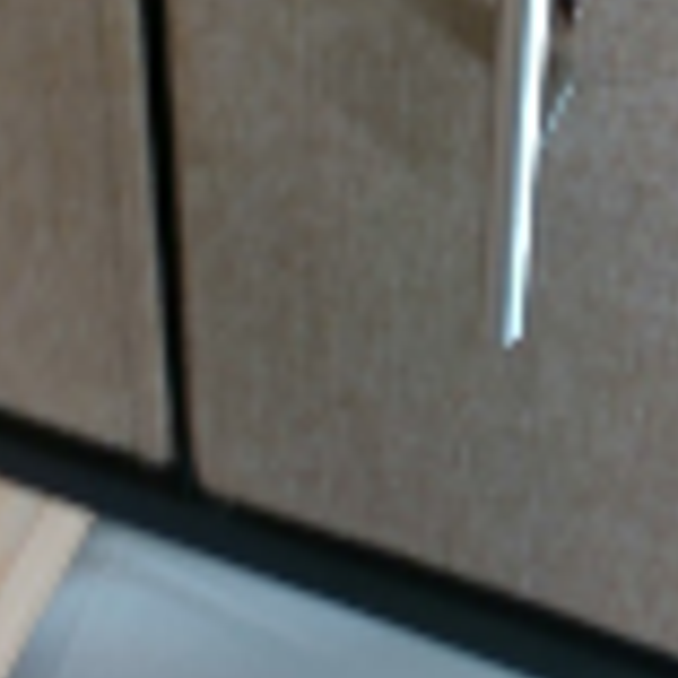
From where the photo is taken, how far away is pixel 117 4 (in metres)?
0.305

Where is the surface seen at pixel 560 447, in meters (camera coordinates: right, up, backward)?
(0.064, -0.023, -0.307)

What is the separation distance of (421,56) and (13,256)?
153 millimetres

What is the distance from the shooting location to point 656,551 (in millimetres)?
308

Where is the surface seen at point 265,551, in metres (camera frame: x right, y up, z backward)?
(-0.024, -0.053, -0.361)

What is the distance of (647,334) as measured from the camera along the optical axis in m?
0.283

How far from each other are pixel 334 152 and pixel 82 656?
54.4 cm

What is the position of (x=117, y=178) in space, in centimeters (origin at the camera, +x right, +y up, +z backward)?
(-6.7, 3.7, -32.9)

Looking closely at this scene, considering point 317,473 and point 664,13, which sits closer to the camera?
point 664,13

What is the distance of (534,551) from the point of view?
0.325m

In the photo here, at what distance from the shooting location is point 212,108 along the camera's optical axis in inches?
12.12

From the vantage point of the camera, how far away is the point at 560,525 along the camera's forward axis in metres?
0.318

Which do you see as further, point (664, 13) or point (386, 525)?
point (386, 525)

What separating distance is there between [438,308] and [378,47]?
60 millimetres

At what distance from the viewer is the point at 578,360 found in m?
0.294

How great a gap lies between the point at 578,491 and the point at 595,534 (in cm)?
1.2

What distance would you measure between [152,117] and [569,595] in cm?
16.4

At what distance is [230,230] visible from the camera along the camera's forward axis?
0.323 meters

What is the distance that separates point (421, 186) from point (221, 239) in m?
0.067

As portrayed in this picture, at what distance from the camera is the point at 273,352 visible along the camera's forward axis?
1.099 ft
